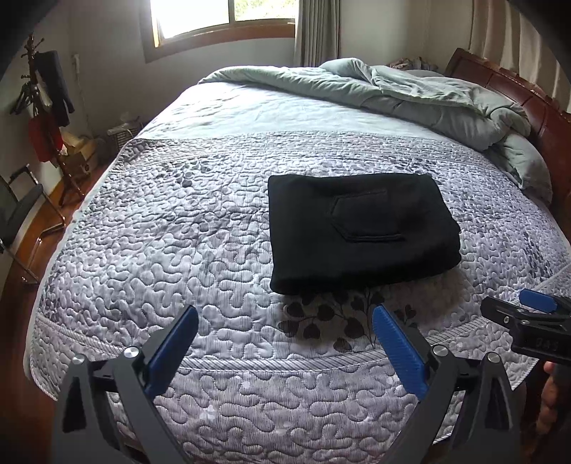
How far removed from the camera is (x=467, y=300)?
0.262m

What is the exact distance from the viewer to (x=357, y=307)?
270 mm

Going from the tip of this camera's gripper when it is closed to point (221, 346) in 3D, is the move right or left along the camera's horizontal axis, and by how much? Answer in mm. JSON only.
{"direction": "left", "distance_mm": 76}

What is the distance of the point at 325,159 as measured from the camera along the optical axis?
1.629ft

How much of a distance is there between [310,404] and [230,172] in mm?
447

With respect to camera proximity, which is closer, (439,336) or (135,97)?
(439,336)

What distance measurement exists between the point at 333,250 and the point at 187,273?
0.203 meters

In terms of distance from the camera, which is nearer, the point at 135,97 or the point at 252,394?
the point at 252,394

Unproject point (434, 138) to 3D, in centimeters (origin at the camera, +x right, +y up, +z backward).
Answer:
(58.0, 40.3, -63.1)

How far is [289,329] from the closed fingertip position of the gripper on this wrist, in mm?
142

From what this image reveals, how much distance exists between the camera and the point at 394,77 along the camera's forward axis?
0.742 meters

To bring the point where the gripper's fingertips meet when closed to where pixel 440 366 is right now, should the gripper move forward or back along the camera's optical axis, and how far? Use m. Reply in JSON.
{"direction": "back", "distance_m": 0.072}

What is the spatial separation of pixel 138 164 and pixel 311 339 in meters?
0.635

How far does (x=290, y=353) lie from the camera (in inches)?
9.29

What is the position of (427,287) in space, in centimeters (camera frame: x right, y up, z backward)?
(21.9, -7.0, -28.3)

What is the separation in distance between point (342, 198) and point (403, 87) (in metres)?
0.857

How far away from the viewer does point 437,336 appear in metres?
0.238

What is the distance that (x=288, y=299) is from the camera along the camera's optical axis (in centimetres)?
27.4

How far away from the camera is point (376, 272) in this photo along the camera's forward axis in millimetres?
251

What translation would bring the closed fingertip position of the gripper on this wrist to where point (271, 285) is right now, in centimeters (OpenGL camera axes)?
(-1.6, -1.6, -12.4)

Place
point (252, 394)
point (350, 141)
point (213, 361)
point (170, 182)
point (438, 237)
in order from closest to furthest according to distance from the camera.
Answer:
point (252, 394) < point (213, 361) < point (438, 237) < point (170, 182) < point (350, 141)

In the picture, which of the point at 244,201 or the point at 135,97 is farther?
the point at 135,97

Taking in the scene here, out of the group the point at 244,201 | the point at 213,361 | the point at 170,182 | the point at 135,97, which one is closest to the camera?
the point at 213,361

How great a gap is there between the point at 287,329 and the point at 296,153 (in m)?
0.423

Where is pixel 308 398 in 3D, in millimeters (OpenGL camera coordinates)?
(25, -172, -197)

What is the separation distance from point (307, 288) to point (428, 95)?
38.42 inches

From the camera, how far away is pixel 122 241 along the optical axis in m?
0.324
